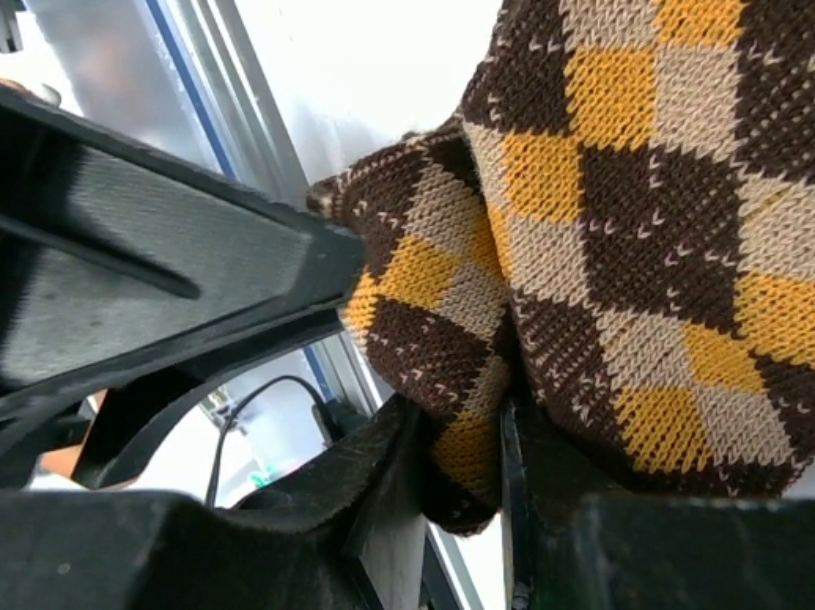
How far to the side of the end effector does the argyle roll lie, in cm? Return JSON. Count right as positive.
Answer:
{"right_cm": 3.2}
Compute the depth of the argyle roll in camera coordinates. Measure in cm. Return JSON.
Answer:
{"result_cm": 8.3}
